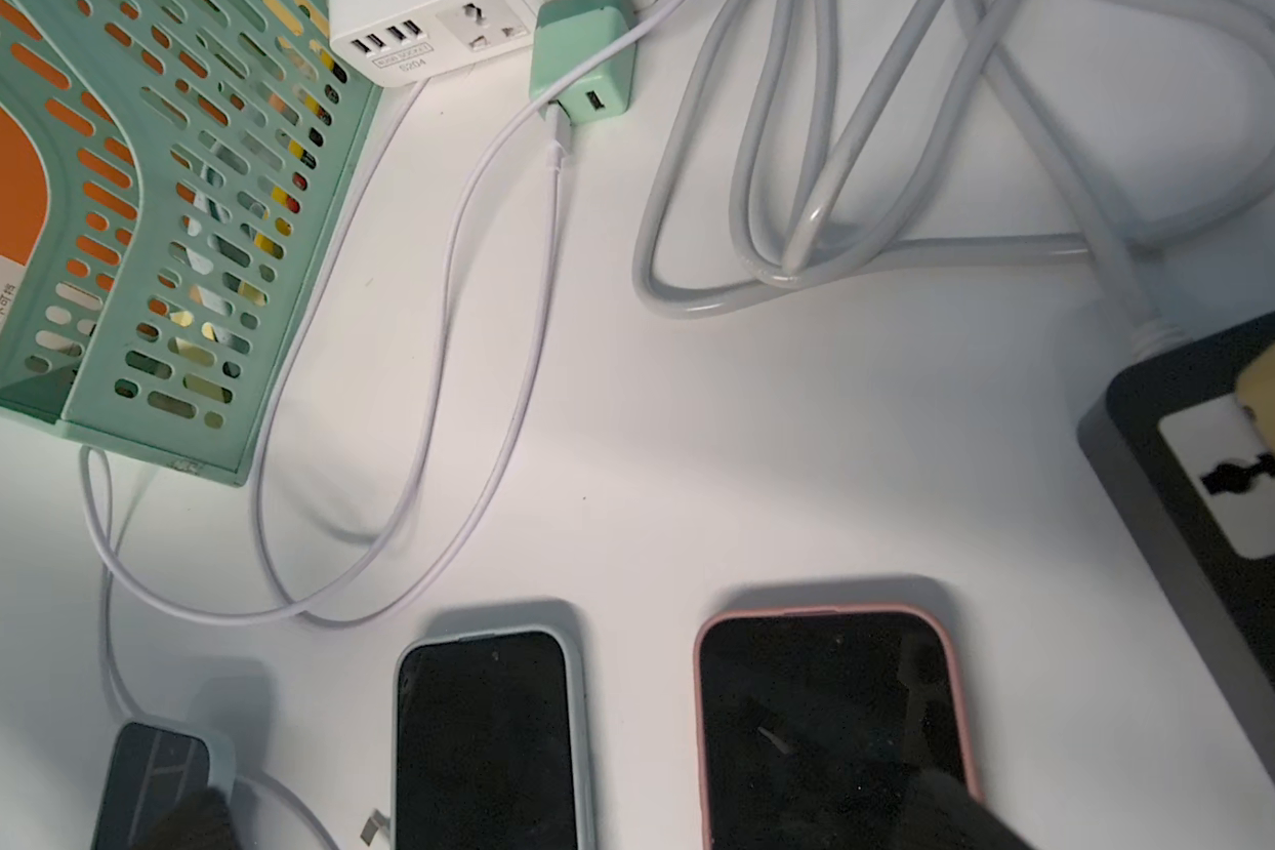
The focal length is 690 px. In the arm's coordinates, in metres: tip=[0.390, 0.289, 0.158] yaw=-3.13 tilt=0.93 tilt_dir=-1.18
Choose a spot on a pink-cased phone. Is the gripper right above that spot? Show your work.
Pink-cased phone: at (804, 610)
Where the gripper would land: (753, 754)
Offset right in the image ≈ 0.019 m
Offset up in the image ≈ 0.038 m
Image right, in the arm's axes = (cos(yaw), sin(yaw)) = (cos(-3.13), sin(-3.13)) = (-1.000, -0.012)
Image up, in the arm's axes = (-sin(yaw), cos(yaw)) = (0.012, -1.000)
Move = offset right × image right + offset up × image up = 0.019 × (-1.000, -0.012) + 0.038 × (0.012, -1.000) = (-0.019, -0.038) m
Goal = tip + move = (0.390, 0.289) + (-0.019, -0.038) = (0.371, 0.251) m
Distance to move = √((-0.019)² + (-0.038)²) = 0.042 m
Lined up (within 0.02 m)? 0.042 ≥ 0.02, so no
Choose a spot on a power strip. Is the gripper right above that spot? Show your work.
Power strip: at (435, 3)
Where the gripper would land: (753, 754)
Offset right in the image ≈ -0.104 m
Offset up in the image ≈ 0.290 m
Image right, in the arm's axes = (cos(yaw), sin(yaw)) = (cos(-3.13), sin(-3.13)) = (-1.000, -0.012)
Image up, in the arm's axes = (-sin(yaw), cos(yaw)) = (0.012, -1.000)
Move = offset right × image right + offset up × image up = -0.104 × (-1.000, -0.012) + 0.290 × (0.012, -1.000) = (0.107, -0.289) m
Goal = tip + move = (0.390, 0.289) + (0.107, -0.289) = (0.497, 0.000) m
Distance to move = √(0.107² + (-0.289)²) = 0.308 m
Lined up (within 0.02 m)? 0.308 ≥ 0.02, so no
